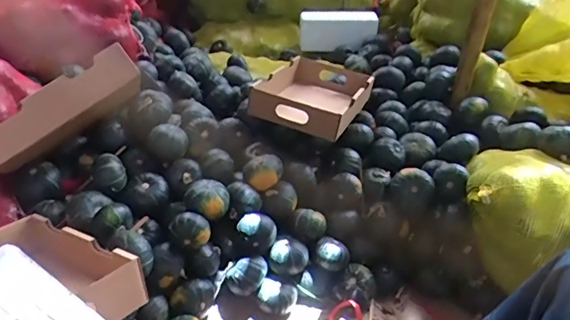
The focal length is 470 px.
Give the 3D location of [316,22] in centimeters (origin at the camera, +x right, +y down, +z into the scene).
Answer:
(11.3, -49.3, 166.9)

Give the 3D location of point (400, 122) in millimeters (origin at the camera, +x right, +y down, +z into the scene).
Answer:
(279, -90, 1127)

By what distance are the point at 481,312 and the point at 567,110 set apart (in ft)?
2.296

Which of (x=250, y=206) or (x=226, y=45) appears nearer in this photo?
(x=250, y=206)

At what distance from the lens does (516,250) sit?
84.5 cm

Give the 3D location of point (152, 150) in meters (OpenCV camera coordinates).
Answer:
(-0.278, -0.019, 0.979)

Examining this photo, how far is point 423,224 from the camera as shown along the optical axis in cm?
99.0

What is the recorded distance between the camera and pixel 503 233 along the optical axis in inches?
33.22

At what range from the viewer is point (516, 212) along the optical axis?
84.9cm

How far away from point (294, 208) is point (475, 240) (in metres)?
0.393

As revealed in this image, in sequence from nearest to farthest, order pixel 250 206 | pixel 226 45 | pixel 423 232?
1. pixel 250 206
2. pixel 423 232
3. pixel 226 45

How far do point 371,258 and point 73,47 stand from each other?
0.850 meters

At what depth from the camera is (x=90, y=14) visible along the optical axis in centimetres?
112.9

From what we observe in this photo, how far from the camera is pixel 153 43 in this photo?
1.234 meters

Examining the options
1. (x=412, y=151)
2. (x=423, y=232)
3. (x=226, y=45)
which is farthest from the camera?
(x=226, y=45)

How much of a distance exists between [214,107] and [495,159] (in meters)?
0.660

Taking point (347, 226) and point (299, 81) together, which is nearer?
point (347, 226)

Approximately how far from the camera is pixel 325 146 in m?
1.038

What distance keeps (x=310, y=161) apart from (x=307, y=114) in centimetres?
16.4

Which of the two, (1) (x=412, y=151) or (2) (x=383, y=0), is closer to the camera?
(1) (x=412, y=151)

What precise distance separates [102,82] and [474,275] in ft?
2.724

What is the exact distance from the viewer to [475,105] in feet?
3.887

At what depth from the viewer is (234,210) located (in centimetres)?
93.2
